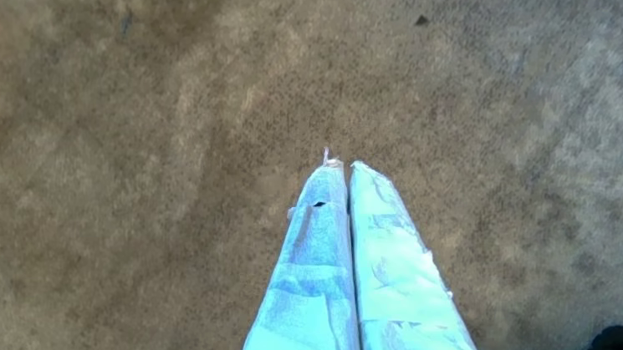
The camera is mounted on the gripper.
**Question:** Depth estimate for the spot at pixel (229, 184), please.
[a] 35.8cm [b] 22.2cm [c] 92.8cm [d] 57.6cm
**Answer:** d

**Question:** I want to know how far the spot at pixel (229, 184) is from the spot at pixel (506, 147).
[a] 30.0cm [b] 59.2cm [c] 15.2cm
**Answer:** a

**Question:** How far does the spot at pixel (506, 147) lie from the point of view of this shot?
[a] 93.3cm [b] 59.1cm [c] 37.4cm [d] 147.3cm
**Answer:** b

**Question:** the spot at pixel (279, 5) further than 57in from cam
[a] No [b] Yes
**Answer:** a

